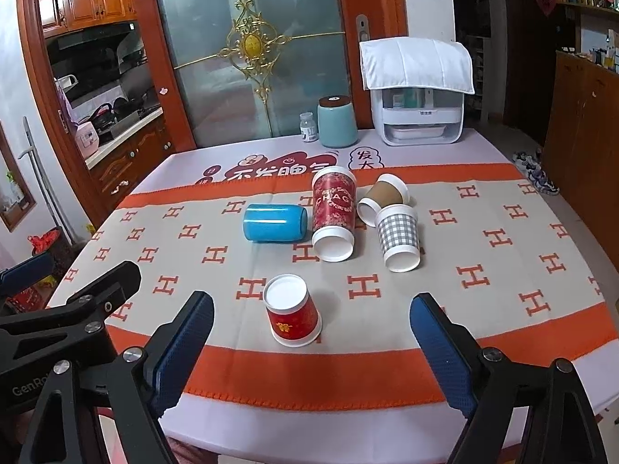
[request] In the camera view, does sliding the blue cup near 265,222 toward the white appliance near 397,67 mean moving it right or left?
[reply] right
[request] If a visual-servo error is the short red paper cup near 295,319's pixel position minus the white appliance near 397,67's, does the x part of that error point left or right?
[reply] left
[request] If a loop walks image rows from top to bottom, which of the small jar near 308,127 or the short red paper cup near 295,319 does it hit last?
[reply] the short red paper cup
